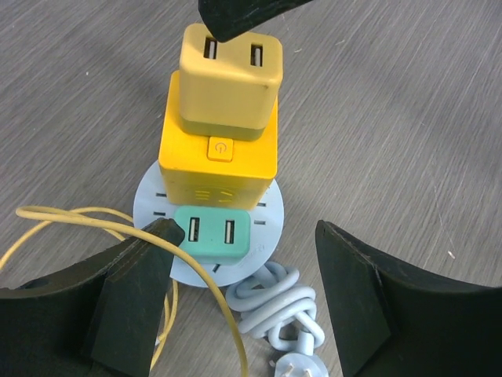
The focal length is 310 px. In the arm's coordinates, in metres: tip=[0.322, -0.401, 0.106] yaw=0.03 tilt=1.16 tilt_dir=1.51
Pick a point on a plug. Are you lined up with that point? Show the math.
Plug: at (218, 232)
Going straight down, the gripper lands at: (242, 230)
Gap right in the image ≈ -0.012 m
Gap up in the image ≈ -0.001 m
Image right, in the arm's axes = (cos(yaw), sin(yaw)) = (cos(0.03), sin(0.03)) = (1.000, 0.030)
Image up, in the arm's axes = (-sin(yaw), cos(yaw)) = (-0.030, 1.000)
Move = gap right × image right + gap up × image up = -0.012 × (1.000, 0.030) + (-0.001) × (-0.030, 1.000) = (-0.012, -0.001) m
New position = tip + move = (0.322, -0.401) + (-0.012, -0.001) = (0.310, -0.402) m
Length of the move = √((-0.012)² + (-0.001)²) = 0.012 m
Lined up (within 0.02 m)? 0.012 < 0.02, so yes
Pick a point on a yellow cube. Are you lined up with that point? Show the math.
Yellow cube: at (208, 170)
Going straight down, the gripper lands at: (242, 230)
Gap right in the image ≈ -0.019 m
Gap up in the image ≈ 0.027 m
Image right, in the arm's axes = (cos(yaw), sin(yaw)) = (cos(0.03), sin(0.03)) = (1.000, 0.030)
Image up, in the arm's axes = (-sin(yaw), cos(yaw)) = (-0.030, 1.000)
Move = gap right × image right + gap up × image up = -0.019 × (1.000, 0.030) + 0.027 × (-0.030, 1.000) = (-0.020, 0.026) m
New position = tip + move = (0.322, -0.401) + (-0.020, 0.026) = (0.302, -0.375) m
Length of the move = √((-0.020)² + 0.026²) = 0.033 m
Lined up (within 0.02 m)? 0.033 ≥ 0.02, so no
